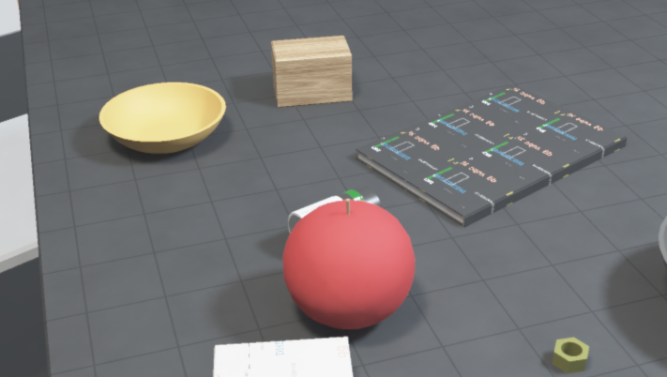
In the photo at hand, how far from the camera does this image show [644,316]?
0.595 meters

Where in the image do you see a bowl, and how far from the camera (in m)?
(162,116), 0.824 m

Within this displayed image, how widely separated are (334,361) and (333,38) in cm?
40.8

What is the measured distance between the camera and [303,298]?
560 millimetres

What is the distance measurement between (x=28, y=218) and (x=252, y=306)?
0.962 m

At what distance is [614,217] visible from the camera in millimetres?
690

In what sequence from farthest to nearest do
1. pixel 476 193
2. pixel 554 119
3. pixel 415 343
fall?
pixel 554 119
pixel 476 193
pixel 415 343

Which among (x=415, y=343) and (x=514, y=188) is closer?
(x=415, y=343)

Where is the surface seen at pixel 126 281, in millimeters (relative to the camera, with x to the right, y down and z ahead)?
(-143, 64, 634)

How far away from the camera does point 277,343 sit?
0.537 meters

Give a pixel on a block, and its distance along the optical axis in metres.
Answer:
(311,70), 0.830 metres

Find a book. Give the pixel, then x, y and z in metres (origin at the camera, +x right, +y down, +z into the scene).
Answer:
(489, 152), at (0.127, -0.029, 0.753)

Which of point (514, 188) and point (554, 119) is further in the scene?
point (554, 119)

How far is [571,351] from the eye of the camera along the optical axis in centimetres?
56.4

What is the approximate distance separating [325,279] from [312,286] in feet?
0.034

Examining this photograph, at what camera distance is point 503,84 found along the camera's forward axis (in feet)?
2.878

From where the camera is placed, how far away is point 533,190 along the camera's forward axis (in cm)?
71.8

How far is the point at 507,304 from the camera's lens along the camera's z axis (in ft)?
1.993

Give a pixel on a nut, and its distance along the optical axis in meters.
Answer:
(572, 350), 0.564 meters

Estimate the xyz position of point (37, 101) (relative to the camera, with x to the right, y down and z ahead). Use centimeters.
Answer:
(-27.8, -8.2, 86.6)

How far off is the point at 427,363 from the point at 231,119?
1.146ft
